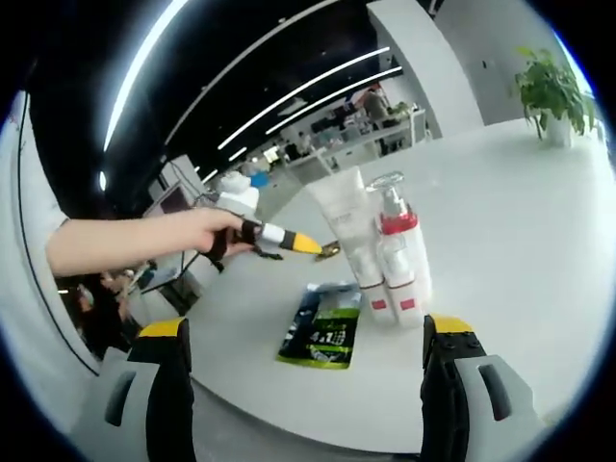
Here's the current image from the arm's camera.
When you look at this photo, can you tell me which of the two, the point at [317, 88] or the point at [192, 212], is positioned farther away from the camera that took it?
The point at [317, 88]
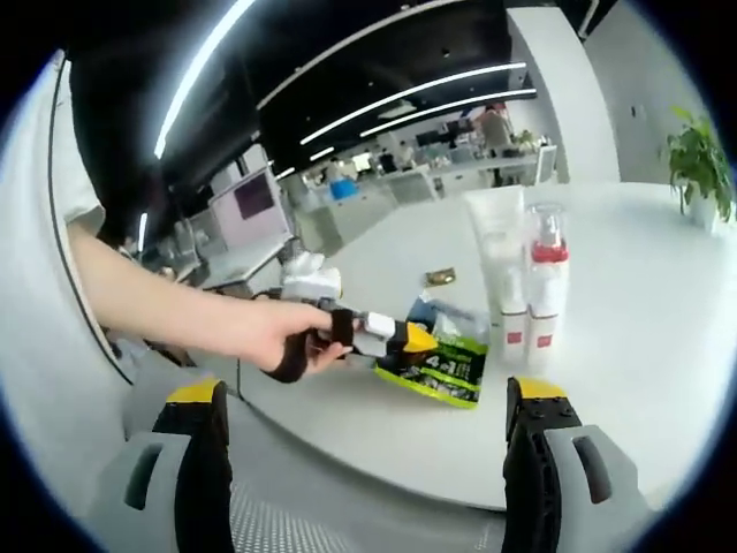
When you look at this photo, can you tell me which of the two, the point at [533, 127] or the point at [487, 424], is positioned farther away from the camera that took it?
The point at [533, 127]
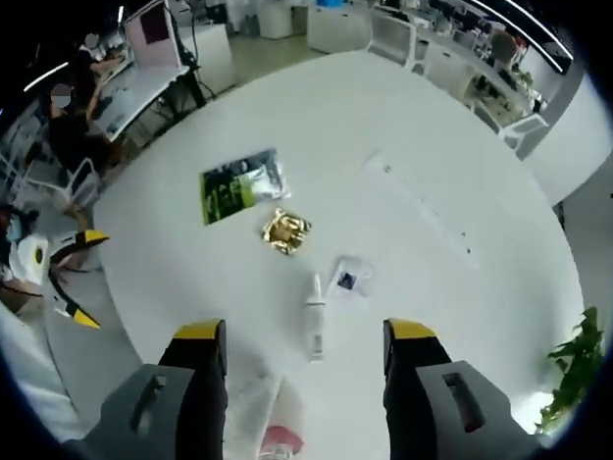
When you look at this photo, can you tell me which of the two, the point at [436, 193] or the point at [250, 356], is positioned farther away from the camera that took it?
The point at [436, 193]
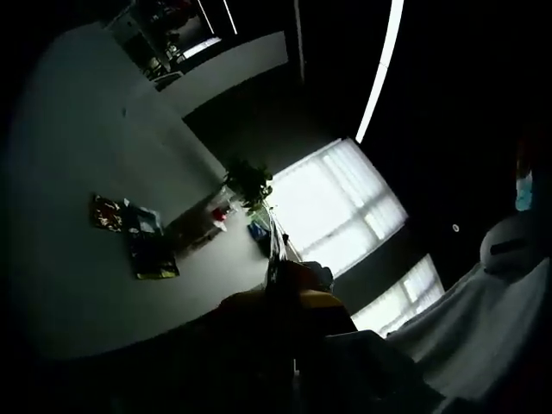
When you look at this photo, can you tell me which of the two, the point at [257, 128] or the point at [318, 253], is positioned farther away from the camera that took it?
The point at [257, 128]
